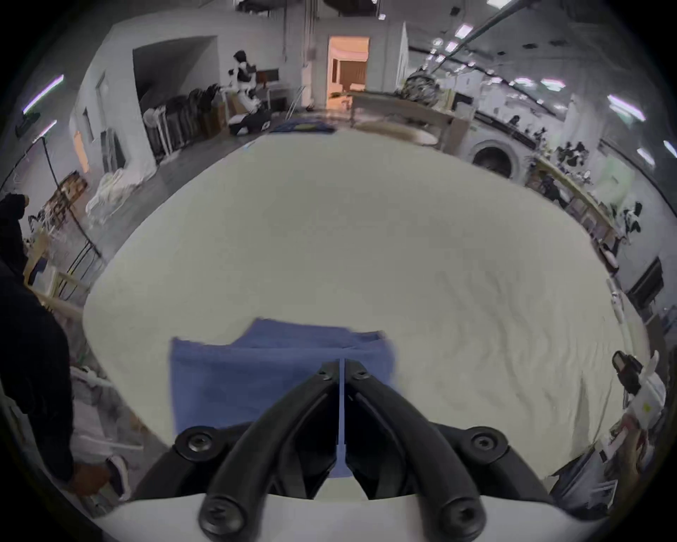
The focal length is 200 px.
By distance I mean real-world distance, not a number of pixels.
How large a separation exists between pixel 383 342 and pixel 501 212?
56.4 cm

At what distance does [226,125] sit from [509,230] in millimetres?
5021

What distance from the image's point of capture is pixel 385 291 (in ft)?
0.875

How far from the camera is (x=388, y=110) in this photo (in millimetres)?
1140

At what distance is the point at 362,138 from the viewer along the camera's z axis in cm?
70.0

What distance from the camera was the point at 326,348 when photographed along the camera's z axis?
211mm

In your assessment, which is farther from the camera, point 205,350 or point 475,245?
point 475,245

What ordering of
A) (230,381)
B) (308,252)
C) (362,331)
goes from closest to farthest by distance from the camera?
(230,381) → (362,331) → (308,252)

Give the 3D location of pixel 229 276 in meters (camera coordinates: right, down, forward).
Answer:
(-0.156, 0.007, 0.261)

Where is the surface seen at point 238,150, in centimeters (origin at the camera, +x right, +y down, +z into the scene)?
(-34.3, -41.6, 55.2)

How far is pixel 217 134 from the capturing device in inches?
120.14

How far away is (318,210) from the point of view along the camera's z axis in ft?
1.176

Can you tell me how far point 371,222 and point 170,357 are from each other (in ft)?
1.230

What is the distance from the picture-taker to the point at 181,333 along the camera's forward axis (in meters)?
0.202

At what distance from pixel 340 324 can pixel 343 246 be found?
127 millimetres

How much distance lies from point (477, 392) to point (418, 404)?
91mm

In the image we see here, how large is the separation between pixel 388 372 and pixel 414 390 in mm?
38

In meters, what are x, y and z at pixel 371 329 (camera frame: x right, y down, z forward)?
(0.040, 0.070, 0.233)

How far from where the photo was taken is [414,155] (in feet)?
2.092

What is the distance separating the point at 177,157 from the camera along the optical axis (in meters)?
2.333

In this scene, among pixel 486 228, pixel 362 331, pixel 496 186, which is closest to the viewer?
pixel 362 331

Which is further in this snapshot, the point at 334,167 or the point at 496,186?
the point at 496,186

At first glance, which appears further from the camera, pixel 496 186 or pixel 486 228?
pixel 496 186
